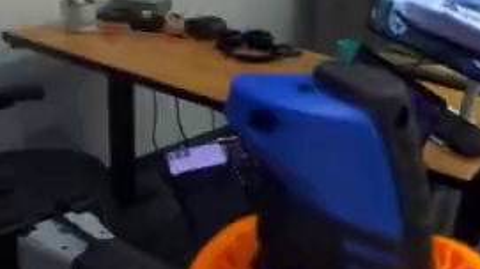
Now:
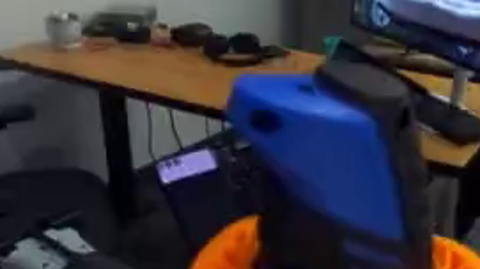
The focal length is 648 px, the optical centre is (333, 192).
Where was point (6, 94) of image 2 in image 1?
[16, 72]
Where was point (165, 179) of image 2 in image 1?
[174, 170]
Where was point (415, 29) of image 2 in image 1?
[431, 39]
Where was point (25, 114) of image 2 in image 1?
[34, 93]
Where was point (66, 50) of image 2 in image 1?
[79, 33]
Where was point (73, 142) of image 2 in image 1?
[79, 125]
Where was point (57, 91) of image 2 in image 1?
[66, 72]
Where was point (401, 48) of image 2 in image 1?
[415, 57]
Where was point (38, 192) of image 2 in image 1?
[40, 171]
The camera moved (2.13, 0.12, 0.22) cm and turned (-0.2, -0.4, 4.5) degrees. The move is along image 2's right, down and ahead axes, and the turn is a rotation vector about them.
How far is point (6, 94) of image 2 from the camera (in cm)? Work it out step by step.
Match in image 1: (16, 72)
Lens distortion: small
Corrected for the turn = (16, 72) rotated by (0.2, 0.4, -4.5) degrees = (13, 95)
Disparity in x = 13 - 6 = 7 px, too small to triangulate
Depth ≈ 232.0 cm
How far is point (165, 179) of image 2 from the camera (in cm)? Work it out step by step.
Match in image 1: (174, 170)
Lens distortion: small
Corrected for the turn = (174, 170) rotated by (0.2, 0.4, -4.5) degrees = (177, 180)
Disparity in x = 177 - 165 = 12 px
Pixels from centre = 177 - 333 = -156 px
Depth = (focal length * move right - pixels from centre * move ahead) / disparity = (648 * 2.13 - (-156) * 0.22) / 12 = (1380.24 - (-34.32)) / 12 = 1414.56 / 12 = 117.9 cm
